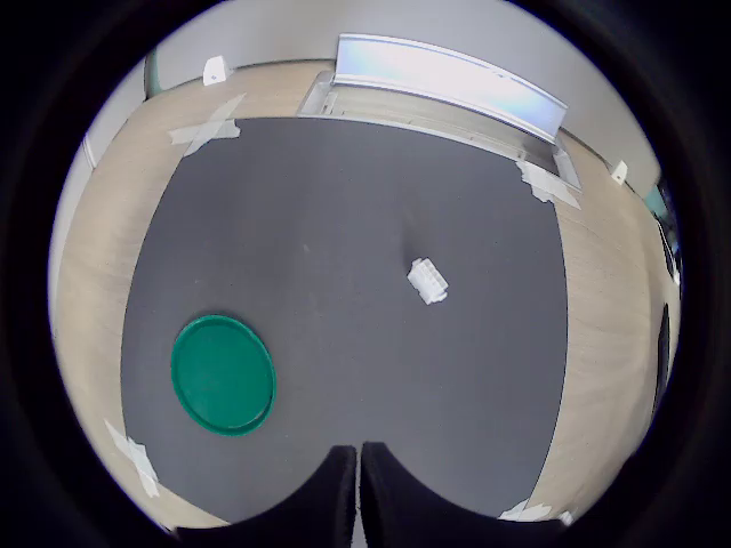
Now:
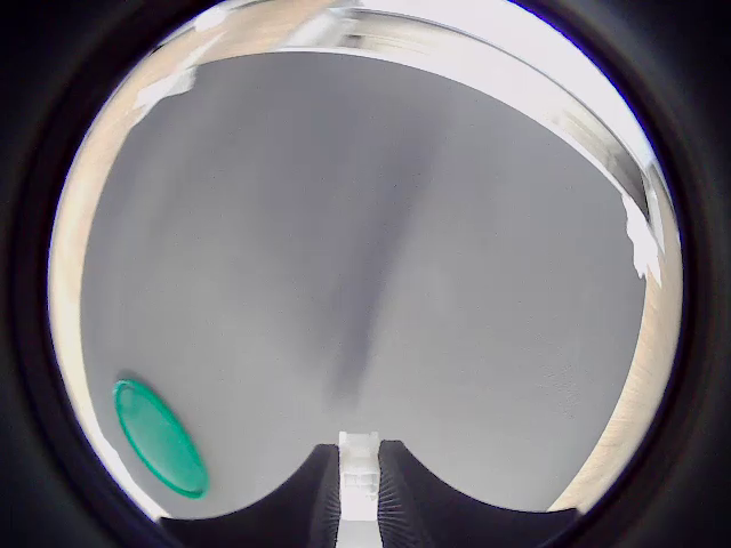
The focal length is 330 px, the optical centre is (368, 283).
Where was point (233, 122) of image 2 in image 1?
[286, 156]
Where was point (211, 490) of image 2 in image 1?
[276, 405]
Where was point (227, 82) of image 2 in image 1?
[270, 133]
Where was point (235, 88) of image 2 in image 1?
[279, 137]
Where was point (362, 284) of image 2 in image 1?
[374, 219]
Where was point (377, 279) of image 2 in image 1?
[380, 216]
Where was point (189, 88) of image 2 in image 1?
[237, 135]
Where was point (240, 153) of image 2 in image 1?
[297, 171]
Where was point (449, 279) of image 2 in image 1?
[413, 213]
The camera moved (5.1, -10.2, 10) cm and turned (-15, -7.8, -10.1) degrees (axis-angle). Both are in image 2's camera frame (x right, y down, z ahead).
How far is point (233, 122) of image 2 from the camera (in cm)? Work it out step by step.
In image 1: (286, 156)
Lens distortion: too large to triangulate
Depth by eye ≈ 11.8 cm
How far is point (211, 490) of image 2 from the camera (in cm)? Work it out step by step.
In image 1: (276, 405)
Lens distortion: too large to triangulate
Depth by eye ≈ 11.2 cm
